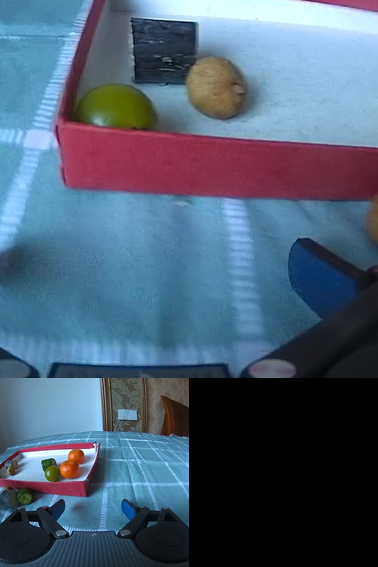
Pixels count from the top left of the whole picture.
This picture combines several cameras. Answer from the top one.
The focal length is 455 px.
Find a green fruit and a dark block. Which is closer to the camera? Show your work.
Green fruit: pixel (115, 105), depth: about 17.6 cm
Dark block: pixel (163, 50), depth: about 22.4 cm
Comparison: 17.6 < 22.4
Closer to the camera: green fruit
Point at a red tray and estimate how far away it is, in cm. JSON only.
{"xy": [274, 165], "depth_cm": 16.7}
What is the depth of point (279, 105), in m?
0.23
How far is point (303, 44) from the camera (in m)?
0.29
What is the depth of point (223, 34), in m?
0.30
